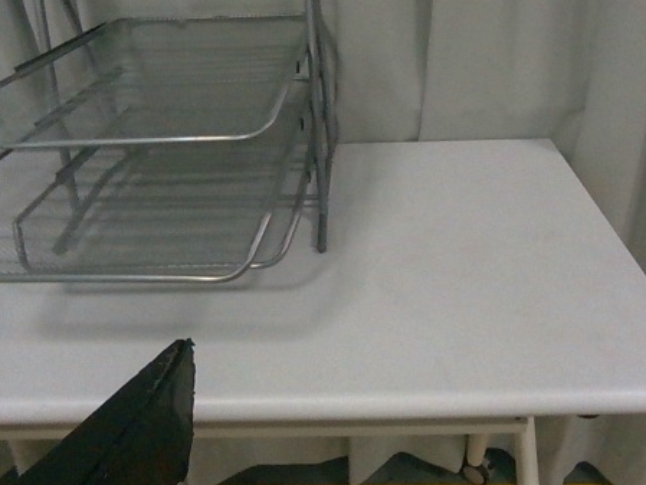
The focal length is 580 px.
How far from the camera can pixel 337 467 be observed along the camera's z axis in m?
1.264

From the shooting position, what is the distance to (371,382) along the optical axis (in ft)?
1.468

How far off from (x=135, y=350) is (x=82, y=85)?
375 mm

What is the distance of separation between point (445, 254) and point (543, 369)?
16.8cm

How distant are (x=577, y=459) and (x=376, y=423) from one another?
90.4cm

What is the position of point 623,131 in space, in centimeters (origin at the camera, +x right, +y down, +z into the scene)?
(38.9, -14.3, 70.9)

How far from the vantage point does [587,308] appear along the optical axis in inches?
19.53

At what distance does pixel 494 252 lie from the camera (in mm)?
574

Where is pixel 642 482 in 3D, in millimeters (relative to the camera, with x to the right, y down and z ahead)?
(624, 470, 1096)

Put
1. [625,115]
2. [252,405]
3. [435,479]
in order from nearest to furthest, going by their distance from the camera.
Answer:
[252,405], [625,115], [435,479]

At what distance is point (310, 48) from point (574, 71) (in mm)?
383

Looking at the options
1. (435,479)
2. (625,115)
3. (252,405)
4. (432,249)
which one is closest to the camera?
(252,405)

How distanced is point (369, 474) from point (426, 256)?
755mm

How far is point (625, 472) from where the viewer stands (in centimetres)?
111.7

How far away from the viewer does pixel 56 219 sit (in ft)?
2.034

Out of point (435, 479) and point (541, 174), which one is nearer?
point (541, 174)

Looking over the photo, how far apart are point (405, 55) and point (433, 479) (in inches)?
35.43

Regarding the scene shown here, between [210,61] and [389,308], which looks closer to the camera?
[389,308]

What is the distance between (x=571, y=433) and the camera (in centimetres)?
106.7

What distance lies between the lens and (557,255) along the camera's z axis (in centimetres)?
56.5

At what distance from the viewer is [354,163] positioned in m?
0.759

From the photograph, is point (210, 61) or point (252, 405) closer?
point (252, 405)

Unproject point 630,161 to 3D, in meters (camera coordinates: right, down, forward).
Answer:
(0.407, -0.106, 0.726)
